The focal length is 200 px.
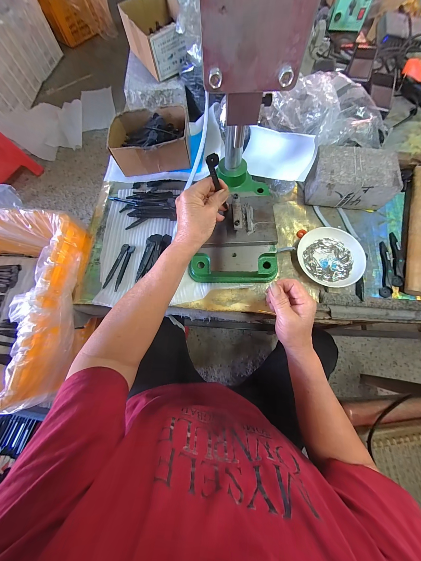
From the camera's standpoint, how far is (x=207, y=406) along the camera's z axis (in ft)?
1.024

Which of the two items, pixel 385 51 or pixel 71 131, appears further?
pixel 71 131

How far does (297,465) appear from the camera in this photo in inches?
8.97

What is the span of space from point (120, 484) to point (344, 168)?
540mm

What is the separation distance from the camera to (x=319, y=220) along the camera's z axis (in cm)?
40.7

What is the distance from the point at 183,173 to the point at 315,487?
53.8cm

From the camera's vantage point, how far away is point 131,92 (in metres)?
0.440

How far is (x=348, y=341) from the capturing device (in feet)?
2.742

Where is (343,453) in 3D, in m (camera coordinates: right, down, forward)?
(0.177, 0.230, 0.262)

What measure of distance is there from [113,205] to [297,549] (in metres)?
0.547

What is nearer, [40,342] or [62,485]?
[62,485]

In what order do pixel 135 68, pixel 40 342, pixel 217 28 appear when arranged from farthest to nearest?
1. pixel 135 68
2. pixel 40 342
3. pixel 217 28

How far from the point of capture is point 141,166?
0.431 meters

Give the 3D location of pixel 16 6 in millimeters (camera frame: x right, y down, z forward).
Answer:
(-1037, -1470, 1057)

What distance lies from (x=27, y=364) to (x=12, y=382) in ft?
0.091

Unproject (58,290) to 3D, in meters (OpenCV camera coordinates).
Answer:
(-0.287, 0.020, 0.373)

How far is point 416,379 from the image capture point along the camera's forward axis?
0.768 m

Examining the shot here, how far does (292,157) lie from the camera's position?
1.265 ft

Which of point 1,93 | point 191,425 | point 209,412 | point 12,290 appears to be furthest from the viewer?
point 1,93

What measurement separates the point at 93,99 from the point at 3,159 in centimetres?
67.7

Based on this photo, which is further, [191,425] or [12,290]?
[12,290]

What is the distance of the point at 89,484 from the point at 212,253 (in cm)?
30.1

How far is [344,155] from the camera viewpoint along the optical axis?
1.245ft
